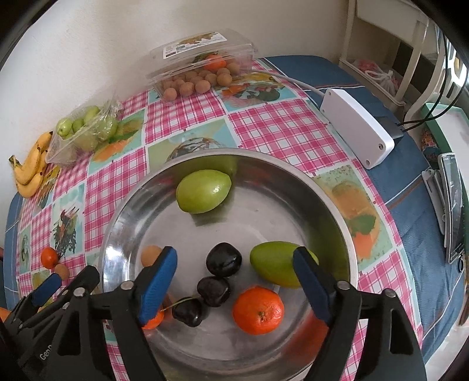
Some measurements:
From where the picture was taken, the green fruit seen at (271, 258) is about 12.8cm away.
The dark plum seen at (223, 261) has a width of 2.9cm.
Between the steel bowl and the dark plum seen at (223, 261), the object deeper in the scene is the steel bowl.
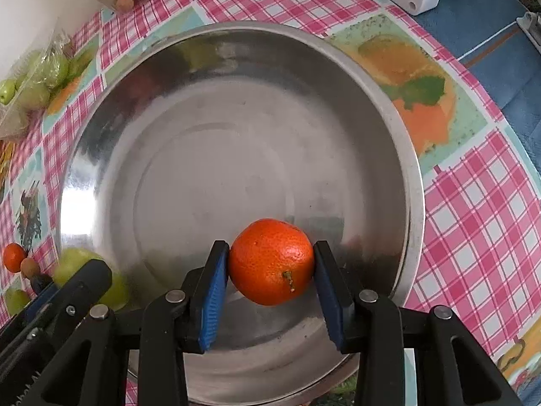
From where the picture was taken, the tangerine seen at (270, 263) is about 10.1cm away.
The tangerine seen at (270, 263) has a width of 3.8cm.
